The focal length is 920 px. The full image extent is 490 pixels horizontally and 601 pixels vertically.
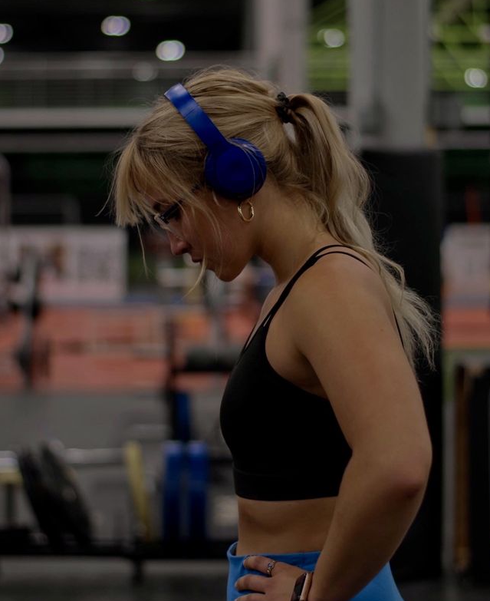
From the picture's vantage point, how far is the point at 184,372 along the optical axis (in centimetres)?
535

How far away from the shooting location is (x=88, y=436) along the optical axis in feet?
21.2

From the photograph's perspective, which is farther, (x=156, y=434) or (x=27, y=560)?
(x=156, y=434)

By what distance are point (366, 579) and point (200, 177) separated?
48cm

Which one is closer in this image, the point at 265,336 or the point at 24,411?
the point at 265,336

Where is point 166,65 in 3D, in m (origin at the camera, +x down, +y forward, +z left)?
(-4.26, 16.74, 1.42)

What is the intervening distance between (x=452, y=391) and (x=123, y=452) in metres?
2.72

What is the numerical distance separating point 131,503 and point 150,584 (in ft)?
3.67

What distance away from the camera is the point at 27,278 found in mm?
7532

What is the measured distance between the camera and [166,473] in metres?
3.65

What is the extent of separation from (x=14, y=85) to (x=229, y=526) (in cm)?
1408

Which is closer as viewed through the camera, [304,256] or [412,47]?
[304,256]

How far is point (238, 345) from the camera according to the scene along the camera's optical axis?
763 cm

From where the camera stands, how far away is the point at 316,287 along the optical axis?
0.99 m

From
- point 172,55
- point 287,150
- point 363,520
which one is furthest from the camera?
point 172,55

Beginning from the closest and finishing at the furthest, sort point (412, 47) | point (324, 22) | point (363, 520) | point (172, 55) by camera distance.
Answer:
point (363, 520) < point (412, 47) < point (324, 22) < point (172, 55)

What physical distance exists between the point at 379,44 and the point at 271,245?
280 cm

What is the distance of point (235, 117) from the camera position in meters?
1.09

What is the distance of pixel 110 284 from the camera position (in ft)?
50.3

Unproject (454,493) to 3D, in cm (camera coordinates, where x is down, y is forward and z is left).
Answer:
(78, 374, -84)

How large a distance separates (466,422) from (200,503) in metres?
1.11

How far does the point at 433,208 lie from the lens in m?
3.16

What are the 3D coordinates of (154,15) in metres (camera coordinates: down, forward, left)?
(-6.60, 21.35, 2.10)
